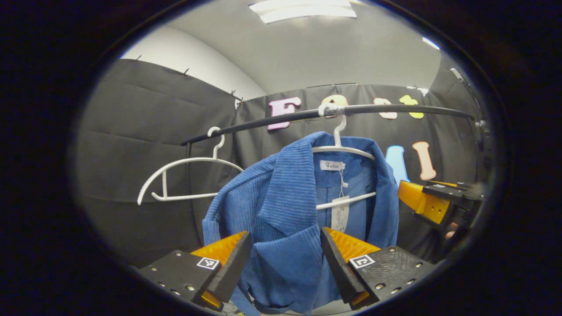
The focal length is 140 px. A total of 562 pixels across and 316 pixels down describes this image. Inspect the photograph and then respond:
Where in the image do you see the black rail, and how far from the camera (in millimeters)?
(307, 115), 250 millimeters

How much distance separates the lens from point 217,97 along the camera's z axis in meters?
1.126

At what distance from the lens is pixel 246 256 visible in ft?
0.357

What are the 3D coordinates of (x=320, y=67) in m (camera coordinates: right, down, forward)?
(0.711, -1.876, 1.947)

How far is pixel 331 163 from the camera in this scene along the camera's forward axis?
0.218 m

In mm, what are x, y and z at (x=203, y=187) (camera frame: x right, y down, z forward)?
(-559, 231, 890)

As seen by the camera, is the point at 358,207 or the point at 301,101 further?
the point at 301,101

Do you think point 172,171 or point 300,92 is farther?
point 300,92

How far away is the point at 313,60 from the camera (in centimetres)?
177.7

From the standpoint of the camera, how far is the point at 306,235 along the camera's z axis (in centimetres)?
12.4

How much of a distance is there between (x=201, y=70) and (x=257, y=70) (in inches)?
52.28

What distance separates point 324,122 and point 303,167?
0.899 m

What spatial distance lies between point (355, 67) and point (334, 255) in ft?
9.252

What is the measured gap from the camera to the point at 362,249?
7.6 centimetres

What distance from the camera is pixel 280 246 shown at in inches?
5.02

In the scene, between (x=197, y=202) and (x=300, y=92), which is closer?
(x=197, y=202)

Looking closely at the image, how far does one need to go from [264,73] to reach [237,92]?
4.501ft

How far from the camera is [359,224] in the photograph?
22.3cm

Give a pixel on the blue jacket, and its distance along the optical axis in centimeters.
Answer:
(281, 206), 14.4 centimeters
